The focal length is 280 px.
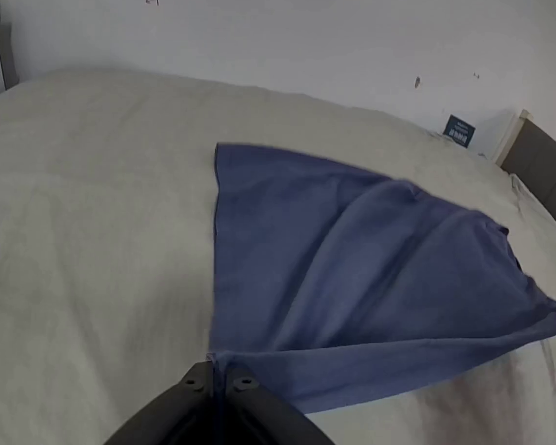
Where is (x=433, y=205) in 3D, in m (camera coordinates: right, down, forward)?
(0.277, -0.034, 0.450)

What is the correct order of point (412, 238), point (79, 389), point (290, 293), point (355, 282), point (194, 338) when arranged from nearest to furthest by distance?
point (79, 389) → point (194, 338) → point (290, 293) → point (355, 282) → point (412, 238)

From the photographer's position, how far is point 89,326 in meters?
0.179

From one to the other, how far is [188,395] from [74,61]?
46.84 inches

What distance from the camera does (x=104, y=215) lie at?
0.876 ft

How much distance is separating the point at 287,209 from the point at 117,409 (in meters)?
0.282

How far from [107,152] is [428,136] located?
1027mm

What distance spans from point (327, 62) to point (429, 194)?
0.642 m

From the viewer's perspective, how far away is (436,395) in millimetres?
224

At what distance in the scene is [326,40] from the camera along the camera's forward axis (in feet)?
2.727

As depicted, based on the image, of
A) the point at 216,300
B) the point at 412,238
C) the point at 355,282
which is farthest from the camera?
the point at 412,238

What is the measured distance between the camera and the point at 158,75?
751 millimetres

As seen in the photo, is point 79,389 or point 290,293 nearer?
point 79,389

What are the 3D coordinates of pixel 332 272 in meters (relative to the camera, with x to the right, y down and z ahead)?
(0.058, 0.051, 0.287)

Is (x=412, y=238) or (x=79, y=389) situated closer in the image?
(x=79, y=389)

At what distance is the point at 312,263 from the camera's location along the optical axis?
0.287 metres

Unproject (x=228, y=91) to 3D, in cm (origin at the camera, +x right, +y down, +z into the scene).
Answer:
(-12.5, -37.3, 72.6)

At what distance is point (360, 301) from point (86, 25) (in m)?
1.159

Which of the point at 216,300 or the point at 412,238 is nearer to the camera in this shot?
the point at 216,300

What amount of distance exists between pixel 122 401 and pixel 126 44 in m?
1.060

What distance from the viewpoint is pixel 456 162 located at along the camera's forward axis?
31.48 inches

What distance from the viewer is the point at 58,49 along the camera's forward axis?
687 millimetres

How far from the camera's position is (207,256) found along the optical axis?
0.270 metres
